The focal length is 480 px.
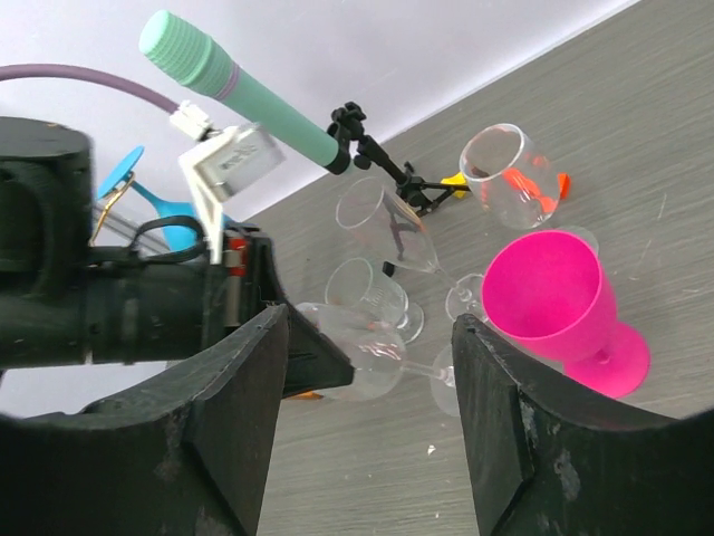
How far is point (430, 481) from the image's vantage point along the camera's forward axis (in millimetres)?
485

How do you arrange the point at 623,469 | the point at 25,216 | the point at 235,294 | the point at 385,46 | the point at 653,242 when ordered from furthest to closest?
the point at 385,46 > the point at 653,242 > the point at 235,294 > the point at 25,216 > the point at 623,469

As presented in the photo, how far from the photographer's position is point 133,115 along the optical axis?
2.729ft

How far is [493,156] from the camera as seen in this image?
16.14 inches

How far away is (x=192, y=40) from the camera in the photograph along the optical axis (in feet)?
1.216

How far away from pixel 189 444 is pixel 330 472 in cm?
54.1

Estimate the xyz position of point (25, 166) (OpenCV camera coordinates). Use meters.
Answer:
(-0.133, -0.041, 0.198)

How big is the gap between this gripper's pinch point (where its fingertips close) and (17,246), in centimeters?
16.5

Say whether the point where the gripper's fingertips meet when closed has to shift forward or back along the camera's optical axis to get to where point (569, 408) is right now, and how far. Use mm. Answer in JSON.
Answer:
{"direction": "back", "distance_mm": 75}

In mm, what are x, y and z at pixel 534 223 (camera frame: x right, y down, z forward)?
(159, -39, 424)

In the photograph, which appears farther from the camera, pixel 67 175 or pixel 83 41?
pixel 83 41

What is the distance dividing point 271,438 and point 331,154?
403 millimetres

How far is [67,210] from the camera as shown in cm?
21.9

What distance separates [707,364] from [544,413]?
0.402 metres

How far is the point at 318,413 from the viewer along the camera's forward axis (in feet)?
2.056

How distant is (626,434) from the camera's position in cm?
4.6

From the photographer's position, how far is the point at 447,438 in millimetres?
494

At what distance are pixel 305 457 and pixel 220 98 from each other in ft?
1.416

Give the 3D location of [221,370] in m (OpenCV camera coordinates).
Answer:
(-0.027, 0.020, 0.097)

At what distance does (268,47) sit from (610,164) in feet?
1.653

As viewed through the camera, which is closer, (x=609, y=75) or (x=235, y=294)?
(x=235, y=294)

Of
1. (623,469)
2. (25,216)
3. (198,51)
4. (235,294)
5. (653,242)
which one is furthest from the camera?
(653,242)

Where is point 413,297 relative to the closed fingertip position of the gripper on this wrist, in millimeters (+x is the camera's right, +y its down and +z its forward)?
(69, 21, 466)

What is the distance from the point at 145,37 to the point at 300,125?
0.485 ft

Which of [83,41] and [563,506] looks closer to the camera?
[563,506]

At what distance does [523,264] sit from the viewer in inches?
14.20

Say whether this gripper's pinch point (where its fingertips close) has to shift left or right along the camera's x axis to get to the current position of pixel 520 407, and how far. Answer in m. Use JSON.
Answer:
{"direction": "right", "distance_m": 0.024}
